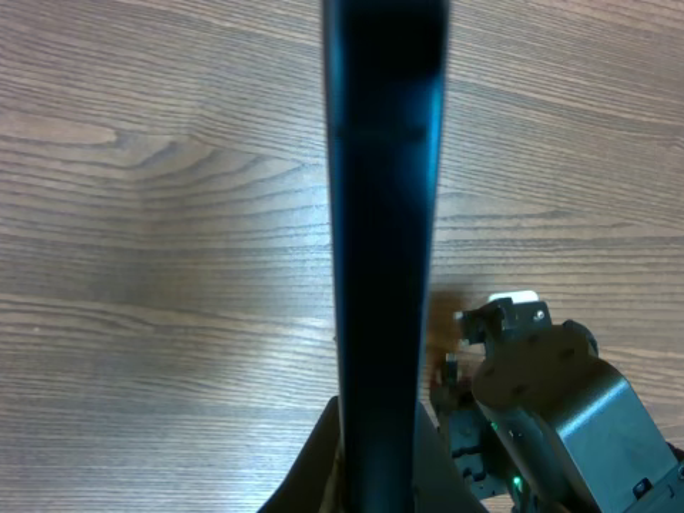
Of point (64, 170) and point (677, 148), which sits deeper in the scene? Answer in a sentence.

I think point (677, 148).

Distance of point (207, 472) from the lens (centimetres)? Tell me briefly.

Close to 36.3 cm.

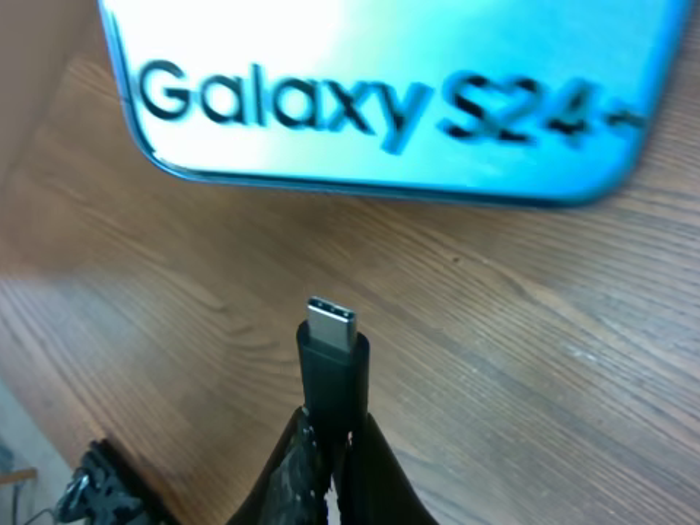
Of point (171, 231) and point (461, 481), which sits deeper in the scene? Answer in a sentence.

I think point (171, 231).

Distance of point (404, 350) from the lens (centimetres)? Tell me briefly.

Close to 40.3 cm.

